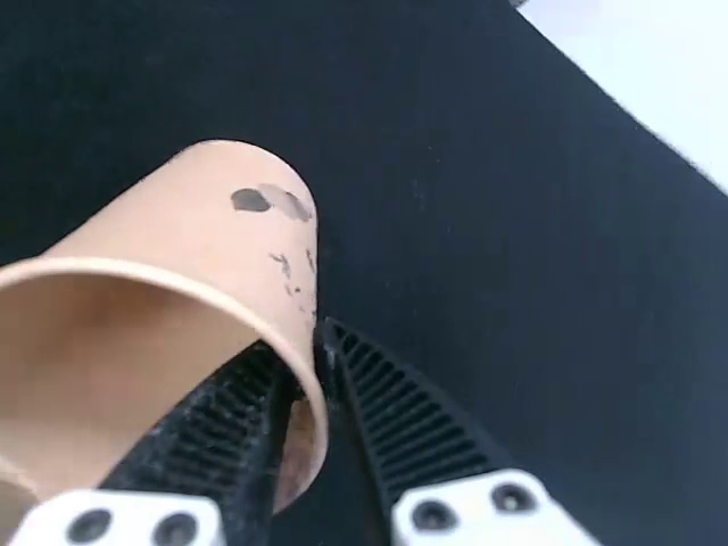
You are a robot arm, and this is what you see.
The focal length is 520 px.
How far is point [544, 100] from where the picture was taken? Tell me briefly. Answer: About 32.8 centimetres from the camera.
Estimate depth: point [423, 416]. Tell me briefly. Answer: Approximately 10.0 centimetres.
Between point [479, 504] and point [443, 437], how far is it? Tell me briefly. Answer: I get 1.8 centimetres.
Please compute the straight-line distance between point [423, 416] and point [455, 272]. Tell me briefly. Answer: About 17.2 centimetres apart.
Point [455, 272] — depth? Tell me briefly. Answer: Looks like 26.6 centimetres.
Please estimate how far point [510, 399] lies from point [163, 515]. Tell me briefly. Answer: Approximately 22.2 centimetres.
